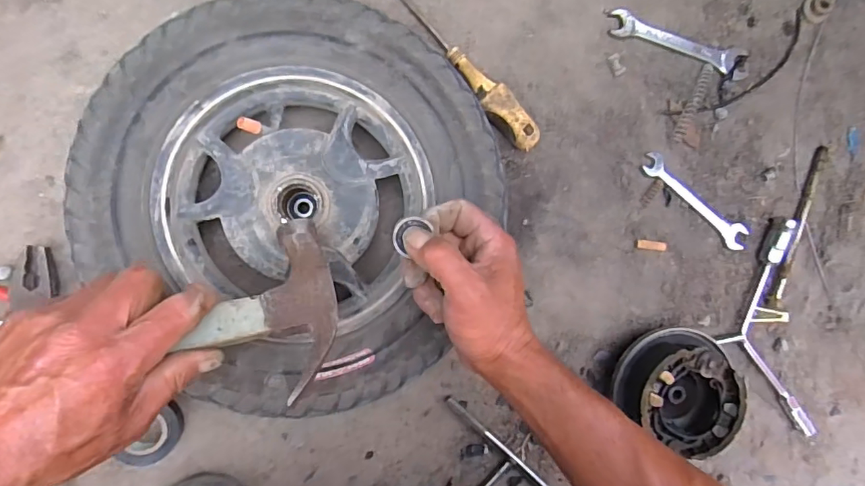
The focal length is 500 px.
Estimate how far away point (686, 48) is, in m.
0.52
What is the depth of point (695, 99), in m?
0.52
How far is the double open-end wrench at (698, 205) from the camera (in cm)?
52.6
